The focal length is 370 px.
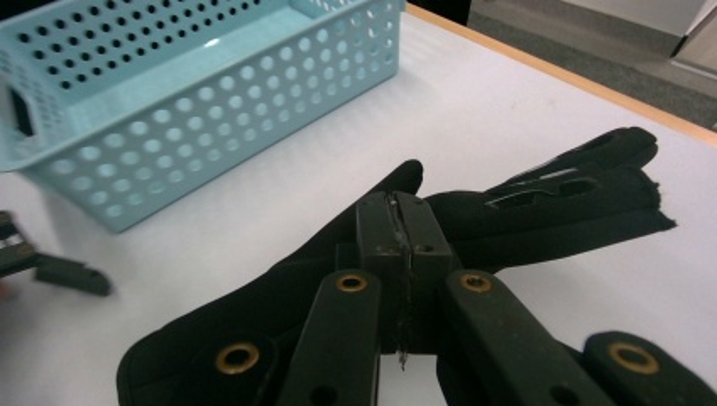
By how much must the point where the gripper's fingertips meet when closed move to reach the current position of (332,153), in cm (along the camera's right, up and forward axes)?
(-2.9, 4.5, 17.4)

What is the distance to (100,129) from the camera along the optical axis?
0.678 feet

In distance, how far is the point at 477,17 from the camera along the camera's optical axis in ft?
5.27

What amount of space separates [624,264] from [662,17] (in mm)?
1707

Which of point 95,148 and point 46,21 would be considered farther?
point 46,21

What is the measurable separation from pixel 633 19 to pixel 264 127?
1.79m

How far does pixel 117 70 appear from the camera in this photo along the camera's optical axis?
14.17 inches

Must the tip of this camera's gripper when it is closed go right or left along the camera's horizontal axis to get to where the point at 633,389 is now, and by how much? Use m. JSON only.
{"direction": "right", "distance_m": 0.028}

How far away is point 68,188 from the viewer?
0.22 m

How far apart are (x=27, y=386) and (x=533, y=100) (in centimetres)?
38.9

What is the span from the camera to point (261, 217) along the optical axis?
0.26 metres

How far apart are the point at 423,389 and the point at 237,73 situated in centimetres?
21.7

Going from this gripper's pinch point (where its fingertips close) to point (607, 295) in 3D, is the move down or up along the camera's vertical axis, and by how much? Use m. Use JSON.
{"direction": "down", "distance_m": 0.045}

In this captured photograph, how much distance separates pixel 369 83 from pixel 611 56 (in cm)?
148.3

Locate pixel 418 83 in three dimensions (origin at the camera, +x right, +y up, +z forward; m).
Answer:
(0.054, 0.105, 0.325)

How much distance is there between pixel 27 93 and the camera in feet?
0.96

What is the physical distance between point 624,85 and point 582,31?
0.35m

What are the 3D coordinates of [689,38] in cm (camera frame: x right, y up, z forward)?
(120.9, 60.1, 133.6)

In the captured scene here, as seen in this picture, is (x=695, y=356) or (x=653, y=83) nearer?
(x=695, y=356)

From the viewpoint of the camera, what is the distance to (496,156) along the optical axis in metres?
0.27

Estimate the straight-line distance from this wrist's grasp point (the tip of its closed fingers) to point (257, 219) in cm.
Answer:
16.5

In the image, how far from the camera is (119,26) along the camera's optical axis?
343mm

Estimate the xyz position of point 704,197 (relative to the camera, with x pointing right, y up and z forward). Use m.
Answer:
(0.220, 0.003, 0.232)

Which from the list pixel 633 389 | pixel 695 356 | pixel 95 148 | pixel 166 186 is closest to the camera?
pixel 633 389

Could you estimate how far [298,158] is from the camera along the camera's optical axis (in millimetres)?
287

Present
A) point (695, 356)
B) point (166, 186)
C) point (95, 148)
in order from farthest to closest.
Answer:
1. point (166, 186)
2. point (95, 148)
3. point (695, 356)

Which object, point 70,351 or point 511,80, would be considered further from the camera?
point 511,80
